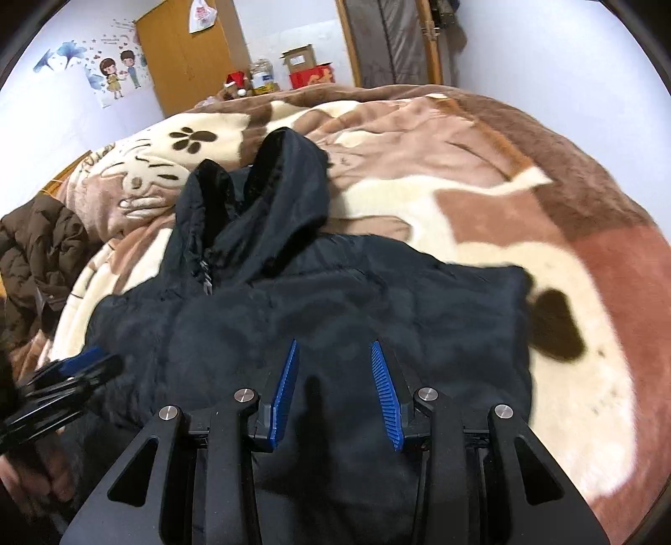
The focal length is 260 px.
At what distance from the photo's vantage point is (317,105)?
695 millimetres

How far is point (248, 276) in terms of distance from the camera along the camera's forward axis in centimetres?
23.4

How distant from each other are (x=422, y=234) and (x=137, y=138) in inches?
28.95

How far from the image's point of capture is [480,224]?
262 millimetres

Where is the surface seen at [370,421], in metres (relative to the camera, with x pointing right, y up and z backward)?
(0.020, -0.074, -0.122)

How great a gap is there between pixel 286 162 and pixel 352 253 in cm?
12.6

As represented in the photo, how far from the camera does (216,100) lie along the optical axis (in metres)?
1.429

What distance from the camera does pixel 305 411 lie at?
12.8 cm

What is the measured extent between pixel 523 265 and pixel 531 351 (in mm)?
95

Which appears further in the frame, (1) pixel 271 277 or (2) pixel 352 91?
(2) pixel 352 91

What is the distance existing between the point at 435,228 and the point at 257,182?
250 millimetres

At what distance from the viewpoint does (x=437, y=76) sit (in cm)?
131.5

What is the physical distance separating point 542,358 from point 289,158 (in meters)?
0.306

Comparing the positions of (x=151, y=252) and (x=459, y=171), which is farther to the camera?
(x=151, y=252)

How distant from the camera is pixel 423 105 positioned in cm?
59.5

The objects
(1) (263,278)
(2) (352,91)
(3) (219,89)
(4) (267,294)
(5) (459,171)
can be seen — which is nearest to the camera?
(4) (267,294)

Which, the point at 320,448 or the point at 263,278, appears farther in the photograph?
the point at 263,278

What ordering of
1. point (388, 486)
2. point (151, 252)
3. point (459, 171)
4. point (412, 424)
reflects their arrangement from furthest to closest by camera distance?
point (151, 252) → point (459, 171) → point (388, 486) → point (412, 424)

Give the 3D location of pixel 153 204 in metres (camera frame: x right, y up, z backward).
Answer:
(-0.443, 0.190, -0.501)

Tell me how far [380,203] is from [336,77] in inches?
95.30

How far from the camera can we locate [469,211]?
282 millimetres

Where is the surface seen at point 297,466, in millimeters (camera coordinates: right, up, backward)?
(-19, -98, -111)

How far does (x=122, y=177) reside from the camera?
0.442m
